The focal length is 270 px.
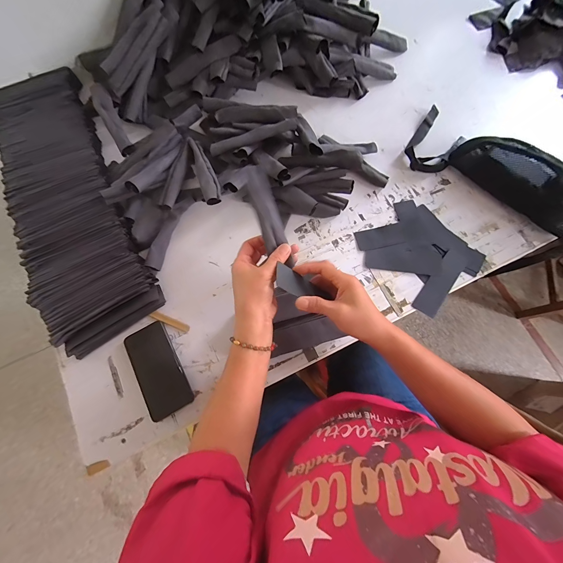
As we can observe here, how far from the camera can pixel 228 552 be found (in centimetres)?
21.5

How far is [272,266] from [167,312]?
276 mm

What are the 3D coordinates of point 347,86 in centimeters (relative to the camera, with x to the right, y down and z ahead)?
(16.0, -47.2, 64.9)

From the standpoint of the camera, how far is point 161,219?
56.3 centimetres

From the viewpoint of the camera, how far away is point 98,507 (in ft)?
3.768

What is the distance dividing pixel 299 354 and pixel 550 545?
14.04 inches

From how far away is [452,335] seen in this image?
127.4cm

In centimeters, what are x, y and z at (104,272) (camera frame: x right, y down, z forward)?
(-33.1, -1.7, 50.0)

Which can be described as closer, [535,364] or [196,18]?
[196,18]

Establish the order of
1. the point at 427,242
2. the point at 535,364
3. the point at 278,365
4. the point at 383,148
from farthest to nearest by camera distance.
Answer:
1. the point at 535,364
2. the point at 383,148
3. the point at 427,242
4. the point at 278,365

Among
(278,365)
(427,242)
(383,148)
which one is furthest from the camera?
(383,148)

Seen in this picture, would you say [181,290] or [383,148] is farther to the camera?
[383,148]

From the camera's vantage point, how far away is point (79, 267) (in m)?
0.513

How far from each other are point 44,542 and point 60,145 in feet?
5.112

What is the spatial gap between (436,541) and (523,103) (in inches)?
38.49

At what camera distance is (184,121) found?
1.984 feet

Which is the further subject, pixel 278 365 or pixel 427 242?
pixel 427 242

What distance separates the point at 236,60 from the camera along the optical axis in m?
0.598

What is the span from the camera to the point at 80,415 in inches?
18.92

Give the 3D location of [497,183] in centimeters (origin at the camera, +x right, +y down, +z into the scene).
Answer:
(48.7, -22.2, 60.6)

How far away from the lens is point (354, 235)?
571 mm

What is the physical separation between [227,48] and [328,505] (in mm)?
830

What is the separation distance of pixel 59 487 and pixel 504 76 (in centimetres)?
220.6
